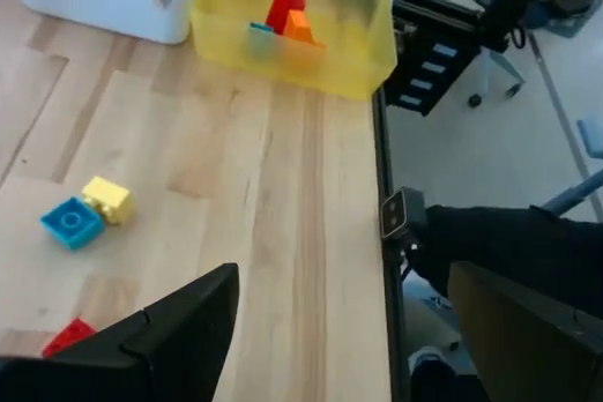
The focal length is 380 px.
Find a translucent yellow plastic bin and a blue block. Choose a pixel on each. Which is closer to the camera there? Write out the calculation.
Translucent yellow plastic bin: at (345, 68), depth ~ 46.6 cm
Blue block: at (73, 223), depth ~ 30.7 cm
Depths: 30.7 < 46.6
Closer to the camera: blue block
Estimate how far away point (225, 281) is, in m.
0.09
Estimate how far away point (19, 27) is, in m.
0.40
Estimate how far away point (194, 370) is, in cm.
7.6
